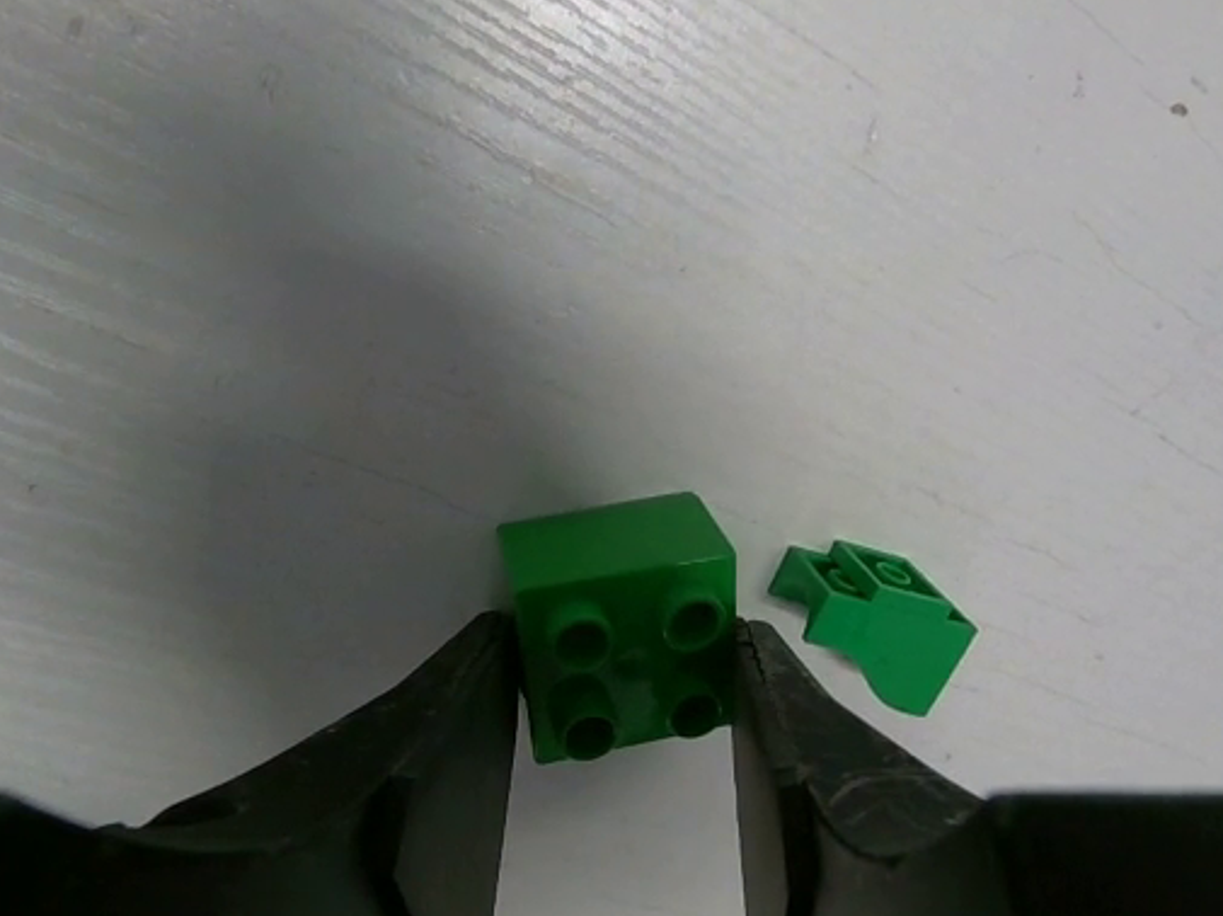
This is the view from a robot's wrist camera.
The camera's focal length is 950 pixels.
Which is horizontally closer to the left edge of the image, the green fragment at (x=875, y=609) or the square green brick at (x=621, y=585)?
the square green brick
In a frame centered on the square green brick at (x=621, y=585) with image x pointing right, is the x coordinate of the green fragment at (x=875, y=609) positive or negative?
positive
